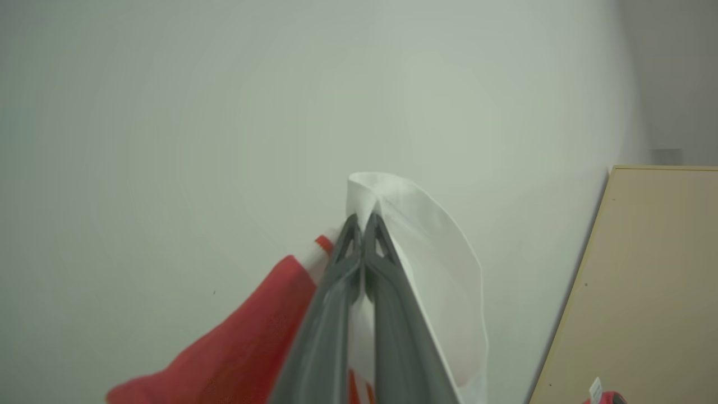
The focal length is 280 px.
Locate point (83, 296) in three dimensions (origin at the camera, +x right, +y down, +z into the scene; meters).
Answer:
(-0.401, 0.150, 0.384)

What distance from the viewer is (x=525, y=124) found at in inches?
29.36

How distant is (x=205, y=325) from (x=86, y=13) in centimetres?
47.9

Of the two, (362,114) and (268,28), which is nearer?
(268,28)

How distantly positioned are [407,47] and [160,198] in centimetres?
51.2

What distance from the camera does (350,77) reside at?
47.6 centimetres

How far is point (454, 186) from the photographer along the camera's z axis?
0.609 meters

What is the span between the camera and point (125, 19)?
1.061ft

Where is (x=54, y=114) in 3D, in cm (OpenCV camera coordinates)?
(-39.9, -10.6, 34.1)

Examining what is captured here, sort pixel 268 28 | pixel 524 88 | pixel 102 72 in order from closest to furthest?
pixel 102 72 → pixel 268 28 → pixel 524 88

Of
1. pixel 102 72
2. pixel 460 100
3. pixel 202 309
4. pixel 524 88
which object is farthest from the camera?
pixel 524 88

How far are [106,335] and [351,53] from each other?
1.965ft

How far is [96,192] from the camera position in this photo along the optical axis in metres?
0.385

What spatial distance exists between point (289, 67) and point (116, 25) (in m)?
0.218

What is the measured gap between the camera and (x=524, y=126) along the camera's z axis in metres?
0.743

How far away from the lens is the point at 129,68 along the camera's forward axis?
331 mm

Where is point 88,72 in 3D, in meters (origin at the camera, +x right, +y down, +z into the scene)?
(-0.324, -0.148, 0.315)

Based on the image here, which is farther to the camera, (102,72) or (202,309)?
(202,309)

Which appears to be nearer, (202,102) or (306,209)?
(202,102)

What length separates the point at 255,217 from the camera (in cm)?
41.4

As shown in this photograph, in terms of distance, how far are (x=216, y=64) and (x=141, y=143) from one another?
0.148 m

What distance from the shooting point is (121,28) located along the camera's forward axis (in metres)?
0.322

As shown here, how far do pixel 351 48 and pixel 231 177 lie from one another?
29.7 centimetres
